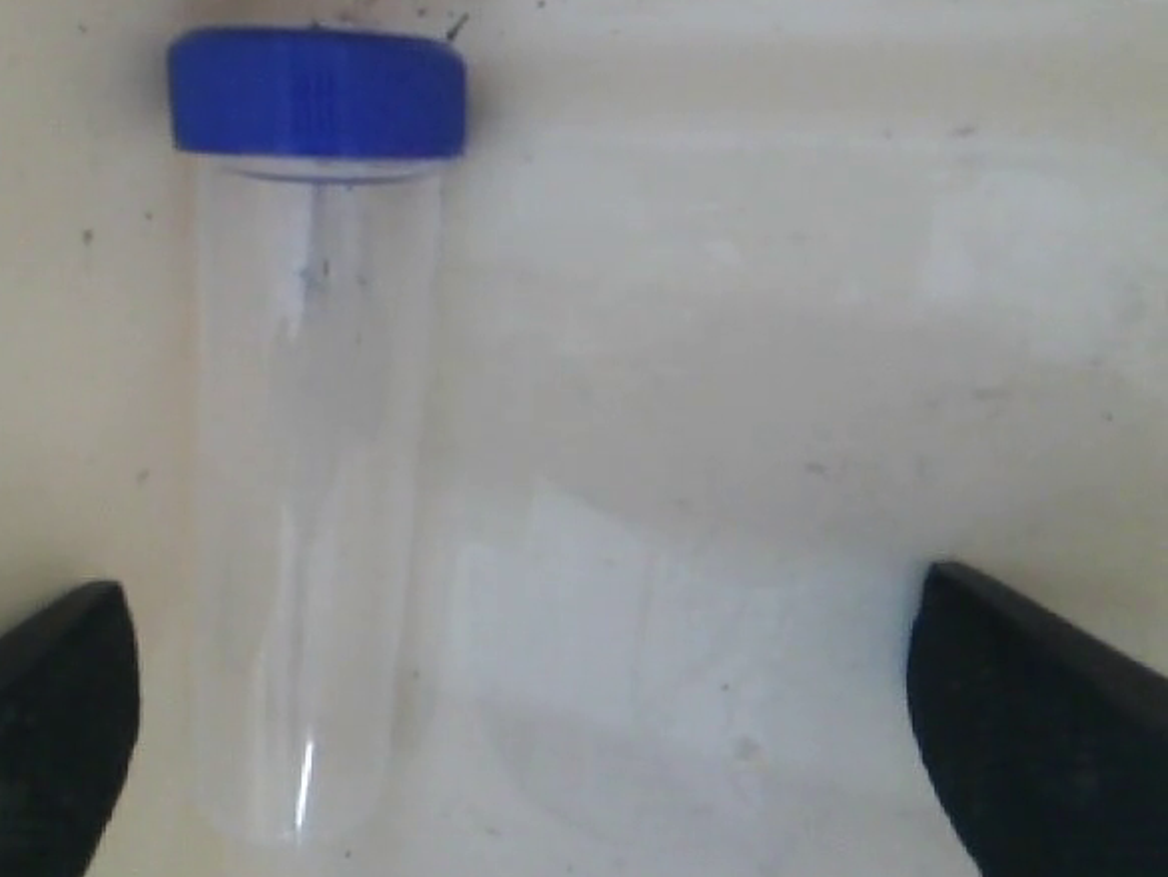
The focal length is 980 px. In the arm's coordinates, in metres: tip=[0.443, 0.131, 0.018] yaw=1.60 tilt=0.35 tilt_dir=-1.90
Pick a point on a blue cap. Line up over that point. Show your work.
Blue cap: pixel (292, 92)
Where the gripper would land: (564, 577)
Error right in the image ≈ -0.020 m
Error up in the image ≈ 0.064 m
Image right, in the arm's axes = (cos(yaw), sin(yaw)) = (cos(1.60), sin(1.60)) = (-0.029, 1.000)
Image up, in the arm's axes = (-sin(yaw), cos(yaw)) = (-1.000, -0.029)
Move = error right × image right + error up × image up = -0.020 × (-0.029, 1.000) + 0.064 × (-1.000, -0.029) = (-0.063, -0.022) m
Goal = tip + move = (0.443, 0.131) + (-0.063, -0.022) = (0.380, 0.109) m
Length of the move = √((-0.063)² + (-0.022)²) = 0.067 m
Lined up before the move (within 0.02 m)? 0.067 ≥ 0.02, so no
